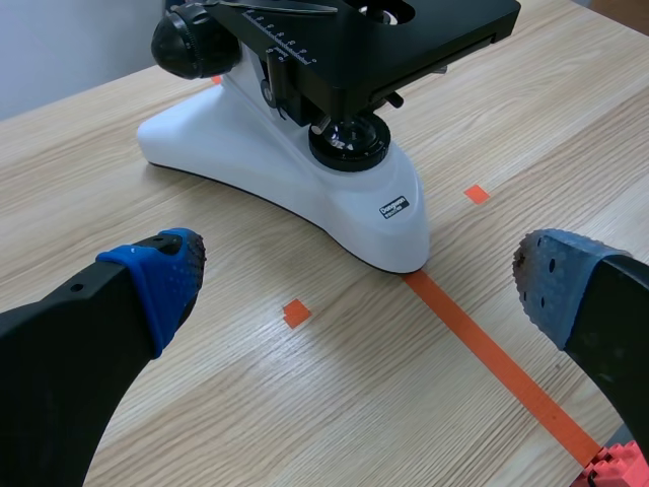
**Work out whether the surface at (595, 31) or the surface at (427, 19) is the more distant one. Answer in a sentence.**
The surface at (595, 31) is deeper.

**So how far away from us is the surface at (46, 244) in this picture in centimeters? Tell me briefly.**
Looks like 35.5 centimeters.

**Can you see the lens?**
Yes

